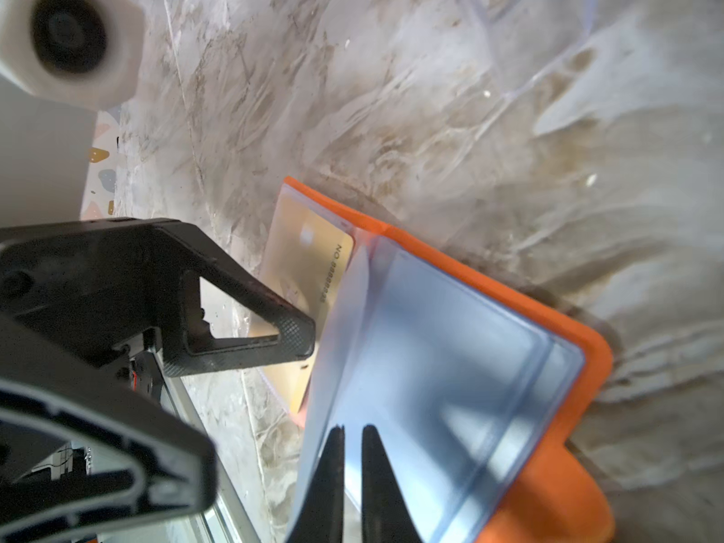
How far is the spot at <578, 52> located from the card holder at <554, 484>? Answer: Approx. 10.7 centimetres
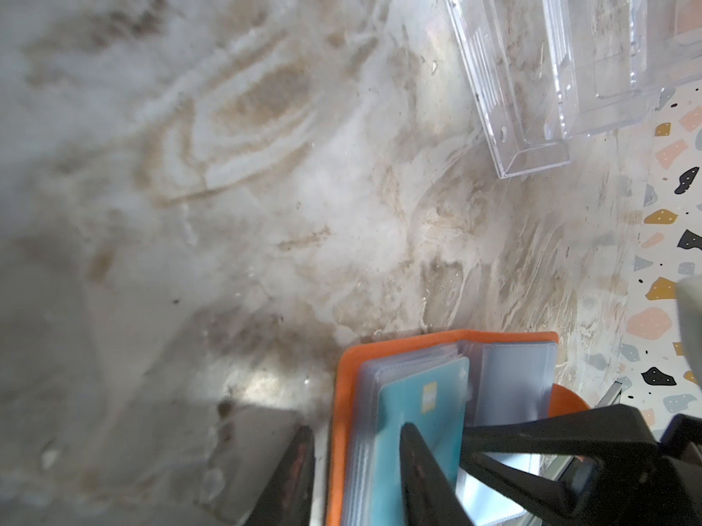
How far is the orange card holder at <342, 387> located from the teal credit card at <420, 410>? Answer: Approx. 3.5 centimetres
